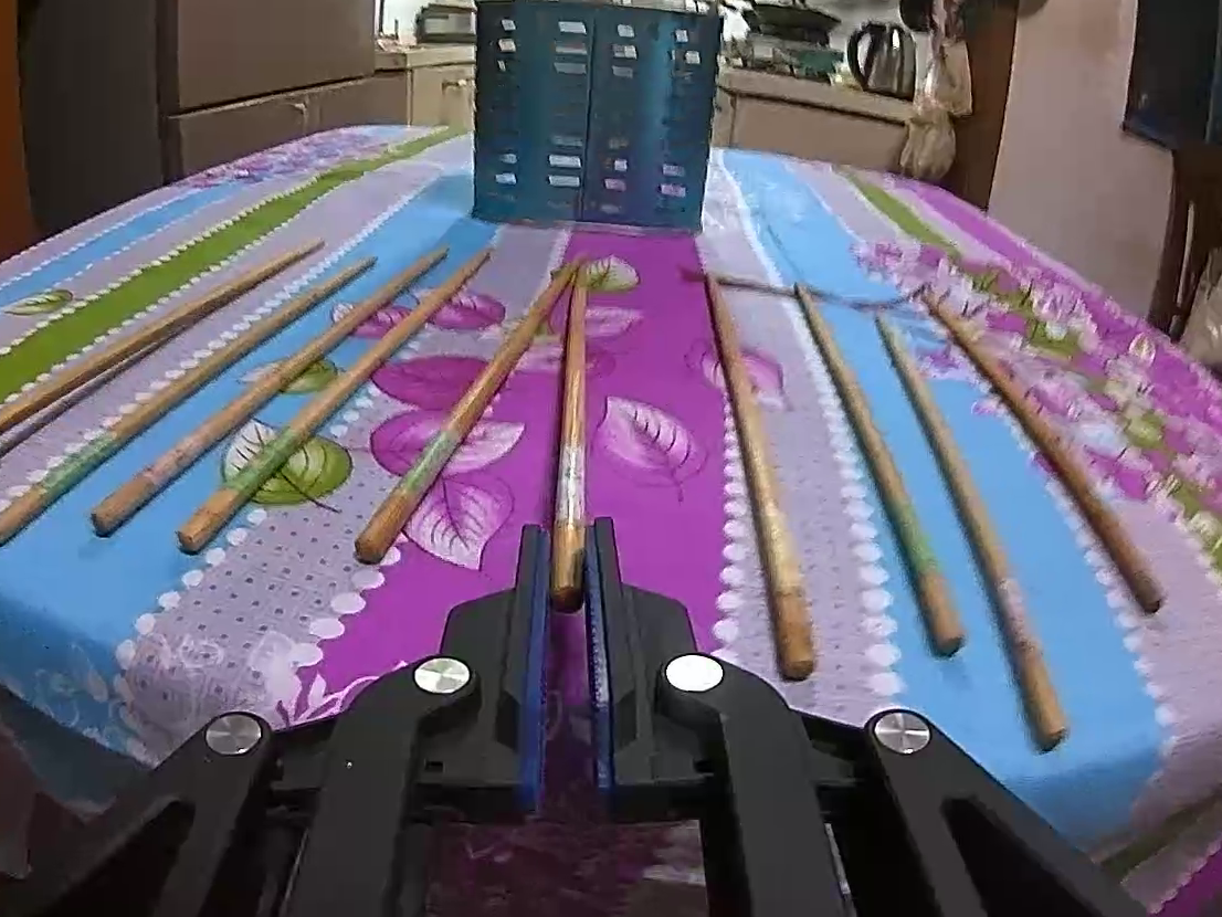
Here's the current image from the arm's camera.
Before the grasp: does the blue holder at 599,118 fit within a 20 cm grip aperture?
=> yep
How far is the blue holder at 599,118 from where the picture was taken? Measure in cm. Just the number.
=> 37.9
